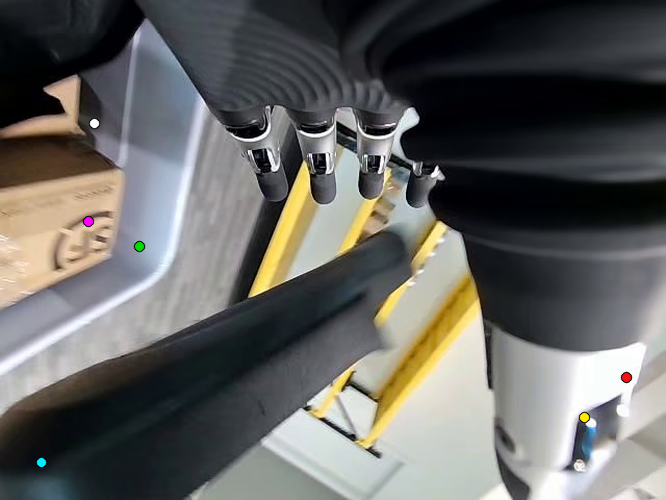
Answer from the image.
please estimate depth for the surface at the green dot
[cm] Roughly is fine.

53 cm

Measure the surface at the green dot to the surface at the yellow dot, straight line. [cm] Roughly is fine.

60 cm

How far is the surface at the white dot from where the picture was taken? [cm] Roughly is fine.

42 cm

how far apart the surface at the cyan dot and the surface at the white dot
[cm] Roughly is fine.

49 cm

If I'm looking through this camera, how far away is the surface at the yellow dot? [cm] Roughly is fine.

6 cm

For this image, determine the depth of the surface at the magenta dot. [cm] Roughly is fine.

43 cm

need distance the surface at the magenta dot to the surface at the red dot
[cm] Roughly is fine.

54 cm

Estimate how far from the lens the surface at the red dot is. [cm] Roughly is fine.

6 cm

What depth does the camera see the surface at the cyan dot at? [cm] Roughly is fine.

8 cm

